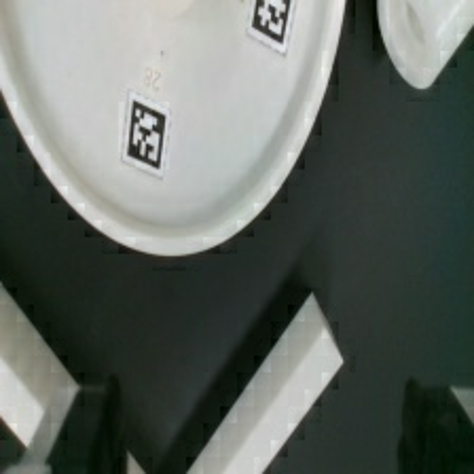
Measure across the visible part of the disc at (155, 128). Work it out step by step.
Real size ≈ 16.9 cm
Edge pixels: (20, 128), (310, 128)
Apparent size = 310 - 20 = 290 px
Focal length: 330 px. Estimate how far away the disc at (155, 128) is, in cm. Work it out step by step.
Distance = focal length · real size / apparent size = 330 · 16.9 / 290 = 19.2 cm
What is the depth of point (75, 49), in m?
0.195
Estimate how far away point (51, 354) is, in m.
0.226
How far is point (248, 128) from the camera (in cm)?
21.3
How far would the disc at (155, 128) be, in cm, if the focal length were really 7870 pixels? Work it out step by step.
Distance = focal length · real size / apparent size = 7870 · 16.9 / 290 = 458.6 cm
